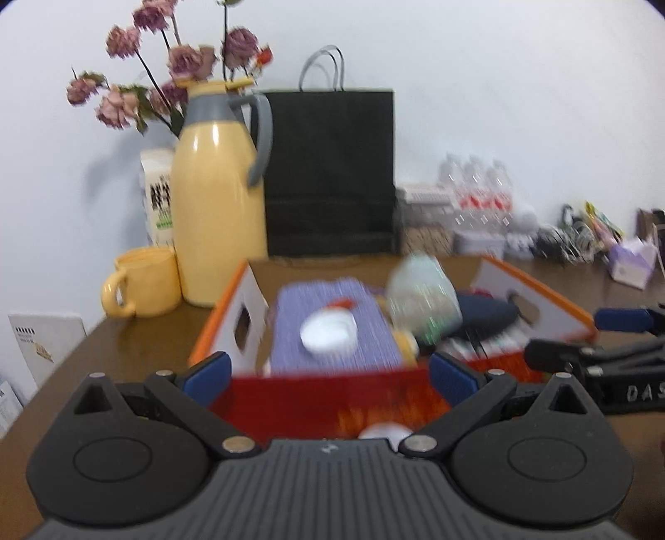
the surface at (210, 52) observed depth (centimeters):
34.7
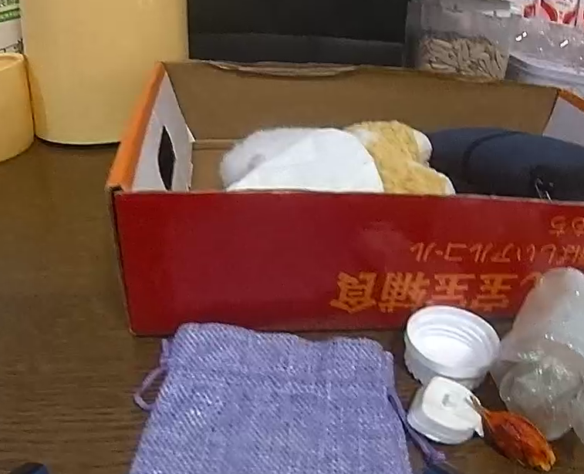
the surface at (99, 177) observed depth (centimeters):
38.9
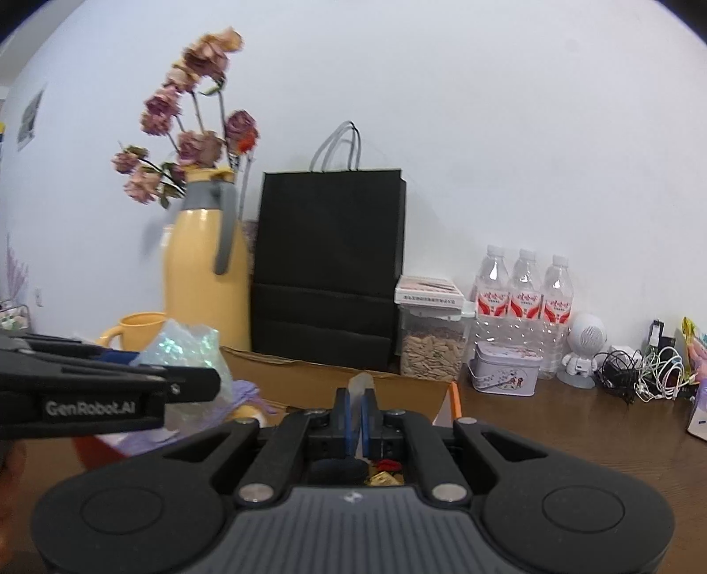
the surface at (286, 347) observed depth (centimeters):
56.4
